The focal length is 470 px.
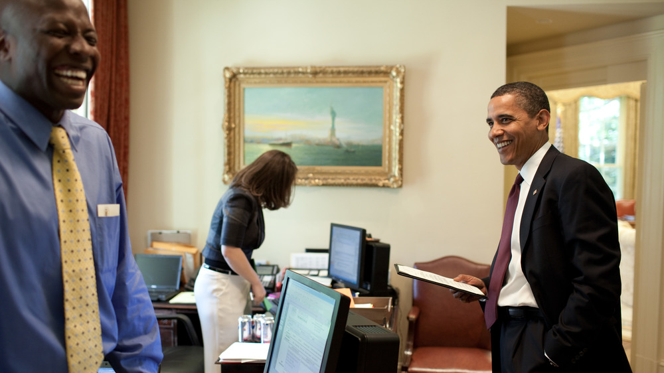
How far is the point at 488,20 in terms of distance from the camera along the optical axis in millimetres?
3711

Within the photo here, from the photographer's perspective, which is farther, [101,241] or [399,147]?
[399,147]

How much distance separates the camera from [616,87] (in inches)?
277

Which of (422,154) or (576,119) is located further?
(576,119)

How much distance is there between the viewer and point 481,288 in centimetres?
206

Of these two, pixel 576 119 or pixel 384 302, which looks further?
pixel 576 119

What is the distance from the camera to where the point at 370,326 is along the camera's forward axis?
1256mm

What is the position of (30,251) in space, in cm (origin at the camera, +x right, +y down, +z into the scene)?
(-66, 14, 103)

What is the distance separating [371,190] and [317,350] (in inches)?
108

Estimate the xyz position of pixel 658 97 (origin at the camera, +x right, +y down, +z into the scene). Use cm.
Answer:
(254, -69, 368)

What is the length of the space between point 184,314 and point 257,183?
43.1 inches

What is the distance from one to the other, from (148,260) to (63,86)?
2.84 meters

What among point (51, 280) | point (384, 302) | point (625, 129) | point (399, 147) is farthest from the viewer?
point (625, 129)

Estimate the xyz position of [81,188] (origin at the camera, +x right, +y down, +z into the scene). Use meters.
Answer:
(-0.59, 0.00, 1.12)

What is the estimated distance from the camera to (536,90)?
6.01 ft

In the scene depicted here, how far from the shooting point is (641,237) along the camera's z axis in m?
3.77

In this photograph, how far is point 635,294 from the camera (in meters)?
3.83

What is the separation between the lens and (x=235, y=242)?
8.32 ft

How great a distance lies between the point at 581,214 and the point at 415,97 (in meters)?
2.38

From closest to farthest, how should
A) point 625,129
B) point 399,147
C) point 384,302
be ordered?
point 384,302, point 399,147, point 625,129

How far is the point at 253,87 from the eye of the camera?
3889mm

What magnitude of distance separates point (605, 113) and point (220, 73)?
7.25m

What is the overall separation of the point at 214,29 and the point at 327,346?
3.42 meters
